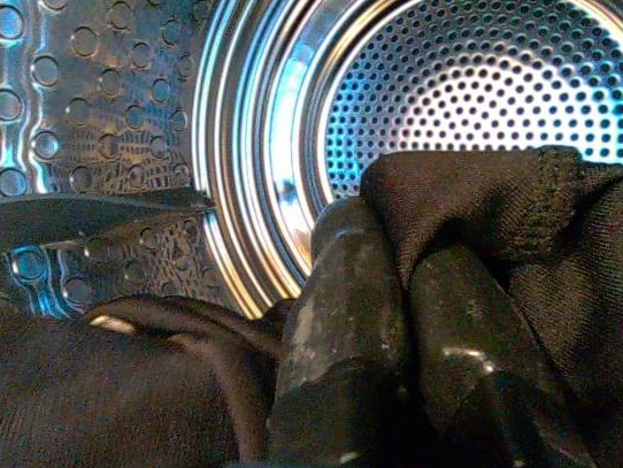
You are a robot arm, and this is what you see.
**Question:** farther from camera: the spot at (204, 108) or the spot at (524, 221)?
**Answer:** The spot at (204, 108).

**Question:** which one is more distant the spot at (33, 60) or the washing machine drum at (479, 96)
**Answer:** The washing machine drum at (479, 96).

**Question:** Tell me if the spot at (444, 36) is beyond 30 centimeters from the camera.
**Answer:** Yep.

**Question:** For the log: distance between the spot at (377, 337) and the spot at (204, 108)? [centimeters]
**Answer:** 52.5 centimeters.

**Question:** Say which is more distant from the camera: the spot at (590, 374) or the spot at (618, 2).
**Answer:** The spot at (618, 2).

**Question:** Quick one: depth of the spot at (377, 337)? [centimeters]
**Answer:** 5.8 centimeters.

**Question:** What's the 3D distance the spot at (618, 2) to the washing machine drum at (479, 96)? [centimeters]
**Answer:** 13.8 centimeters.

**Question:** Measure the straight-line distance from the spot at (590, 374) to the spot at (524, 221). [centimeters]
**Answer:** 2.8 centimeters.

